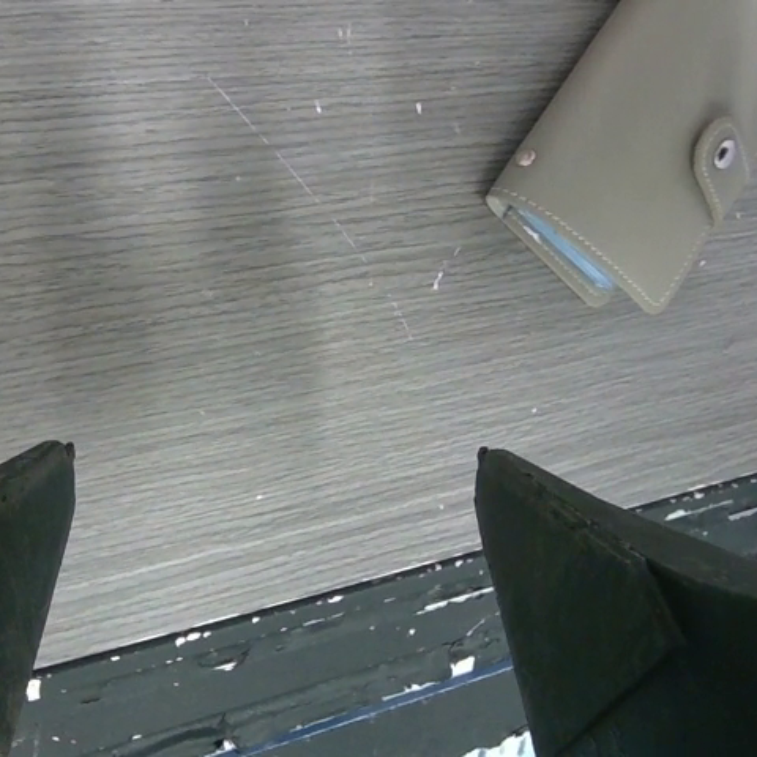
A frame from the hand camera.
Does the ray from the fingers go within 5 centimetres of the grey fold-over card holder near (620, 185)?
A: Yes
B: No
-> B: No
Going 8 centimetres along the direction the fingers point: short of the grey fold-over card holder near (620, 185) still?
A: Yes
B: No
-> A: Yes
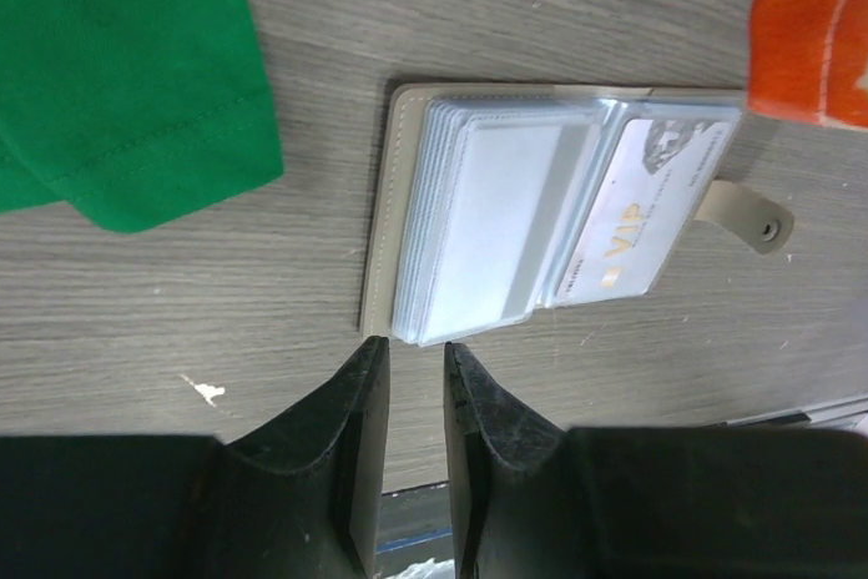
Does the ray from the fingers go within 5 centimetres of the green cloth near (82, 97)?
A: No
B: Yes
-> A: No
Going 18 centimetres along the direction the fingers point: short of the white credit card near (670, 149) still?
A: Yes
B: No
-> B: No
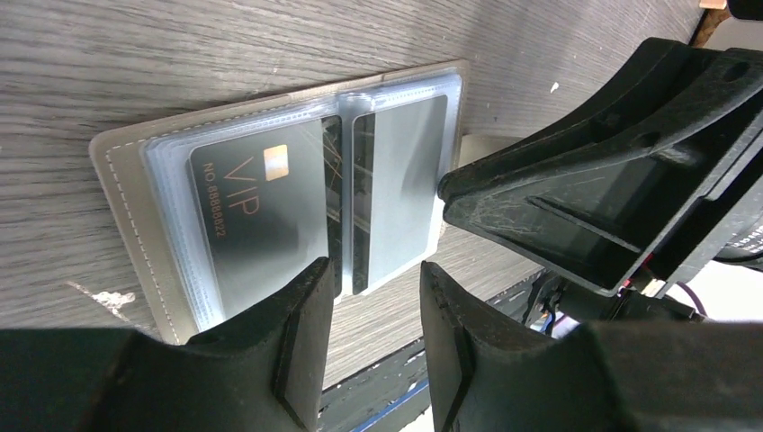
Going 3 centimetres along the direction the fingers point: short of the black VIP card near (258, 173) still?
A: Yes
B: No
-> B: No
